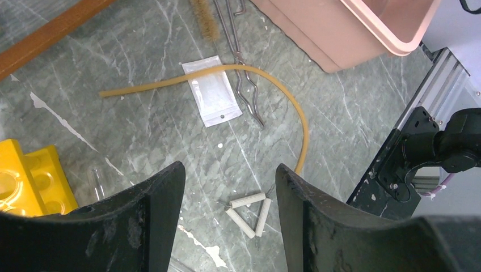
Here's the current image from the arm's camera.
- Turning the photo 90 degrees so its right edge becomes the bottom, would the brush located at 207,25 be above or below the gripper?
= above
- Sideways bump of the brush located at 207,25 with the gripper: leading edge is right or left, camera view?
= left
